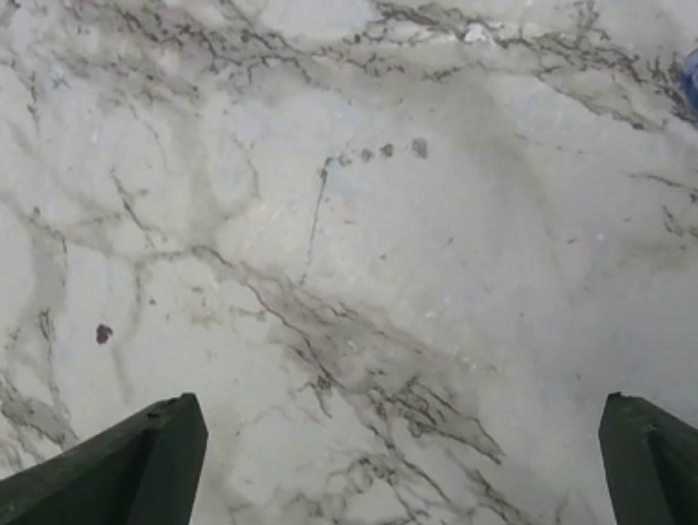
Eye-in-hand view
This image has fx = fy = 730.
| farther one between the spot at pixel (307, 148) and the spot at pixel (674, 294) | The spot at pixel (307, 148). |
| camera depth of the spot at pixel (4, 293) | 13 inches. |
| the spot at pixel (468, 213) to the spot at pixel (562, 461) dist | 3 inches. |
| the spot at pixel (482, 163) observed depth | 9 inches. |
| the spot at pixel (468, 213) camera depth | 9 inches. |
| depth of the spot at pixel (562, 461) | 8 inches. |
